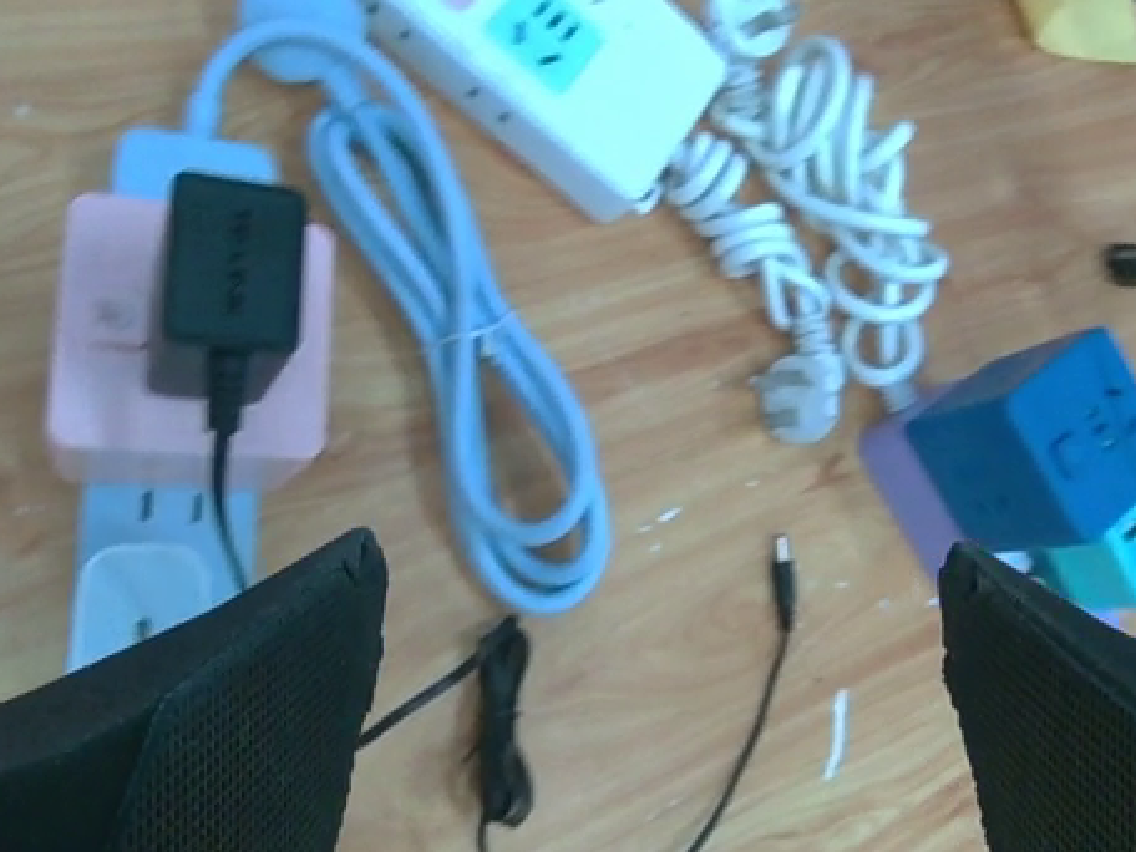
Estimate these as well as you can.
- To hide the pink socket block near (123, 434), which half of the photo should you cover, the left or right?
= left
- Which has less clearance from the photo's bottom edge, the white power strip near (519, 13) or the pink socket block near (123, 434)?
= the pink socket block
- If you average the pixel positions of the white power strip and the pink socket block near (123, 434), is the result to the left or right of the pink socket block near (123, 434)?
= right
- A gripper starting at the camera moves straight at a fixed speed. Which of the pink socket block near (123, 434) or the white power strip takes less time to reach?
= the pink socket block
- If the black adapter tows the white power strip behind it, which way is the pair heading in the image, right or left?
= left
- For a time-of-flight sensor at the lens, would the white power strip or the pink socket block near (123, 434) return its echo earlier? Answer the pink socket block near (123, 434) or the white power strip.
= the pink socket block
